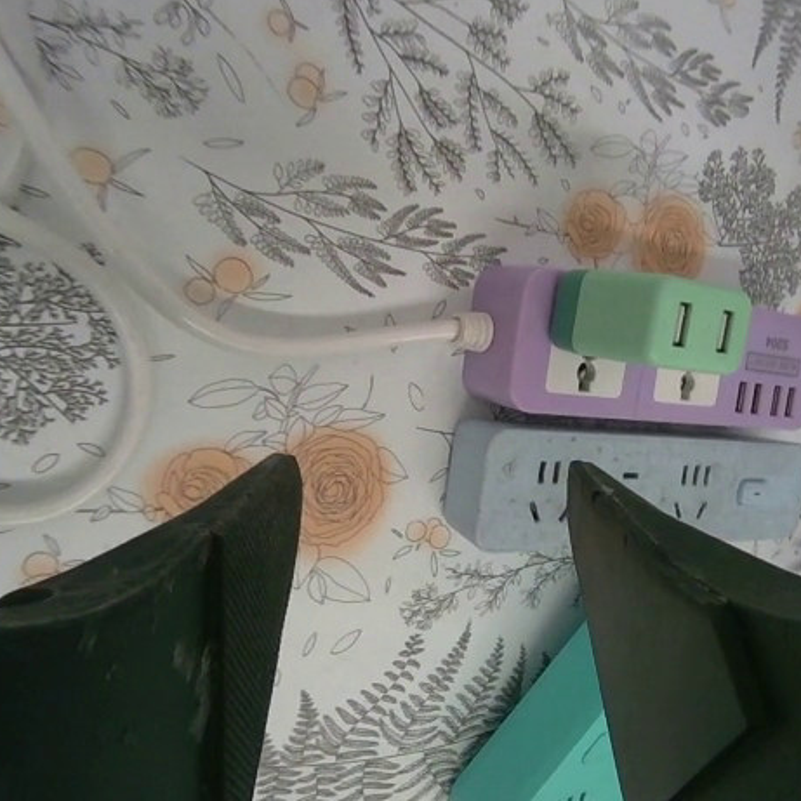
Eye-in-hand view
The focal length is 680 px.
Q1. If the grey power strip located at (735, 489) slid sideways at a constant speed, which way, left or right, would get it out of the photo later?
A1. Left

Q2. Suppose the robot wants the plug located at (666, 322) to leave its view as fast as possible. Should it rotate the camera right or left?
A2. Left

Q3. If the camera had to face away from the grey power strip located at (735, 489), which way would it rotate, right or left?
A3. Left

Q4. Starting a slow downward pan at the top of the picture, which would a viewer see before the other: the grey power strip located at (735, 489) or the plug located at (666, 322)?
A4. The plug

Q5. Is it true that the plug located at (666, 322) is anywhere but the left half of the image?
A5. Yes

Q6. To make the plug located at (666, 322) as far from the camera as the grey power strip located at (735, 489), which way would the plug located at (666, 322) need to move, away from the camera or toward the camera?
A6. Away from the camera

